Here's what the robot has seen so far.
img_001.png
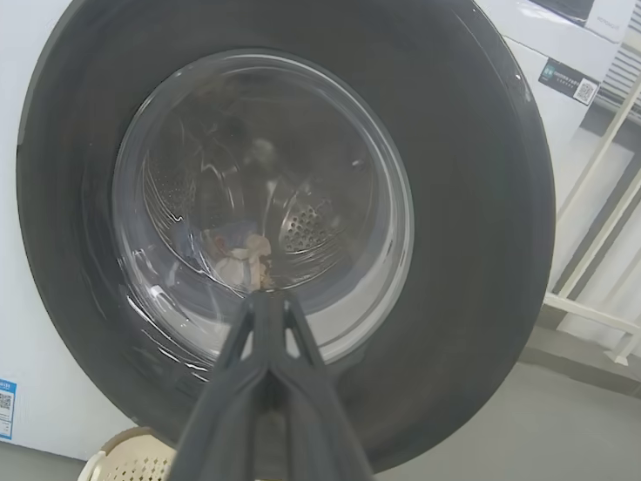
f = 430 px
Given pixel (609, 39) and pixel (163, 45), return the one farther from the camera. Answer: pixel (609, 39)
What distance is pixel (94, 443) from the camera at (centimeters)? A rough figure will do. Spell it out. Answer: fifty-five centimetres
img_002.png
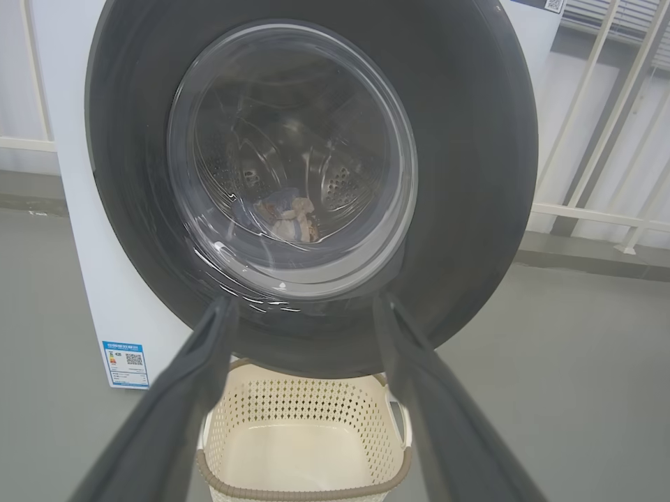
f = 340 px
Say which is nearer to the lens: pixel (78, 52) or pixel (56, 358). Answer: pixel (78, 52)
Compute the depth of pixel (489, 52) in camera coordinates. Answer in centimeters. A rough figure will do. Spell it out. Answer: twenty-four centimetres
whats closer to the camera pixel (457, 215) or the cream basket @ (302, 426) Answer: pixel (457, 215)
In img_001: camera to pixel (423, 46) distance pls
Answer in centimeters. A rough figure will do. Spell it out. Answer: twenty-eight centimetres
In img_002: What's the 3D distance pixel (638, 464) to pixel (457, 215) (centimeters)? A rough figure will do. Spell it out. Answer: seventy-one centimetres
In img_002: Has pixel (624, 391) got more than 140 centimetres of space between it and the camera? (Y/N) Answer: N
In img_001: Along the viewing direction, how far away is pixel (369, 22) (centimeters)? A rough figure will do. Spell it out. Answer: twenty-eight centimetres
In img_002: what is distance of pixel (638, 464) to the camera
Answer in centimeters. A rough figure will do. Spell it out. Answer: sixty-four centimetres
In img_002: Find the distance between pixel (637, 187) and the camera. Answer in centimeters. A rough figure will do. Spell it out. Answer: one hundred fifty centimetres
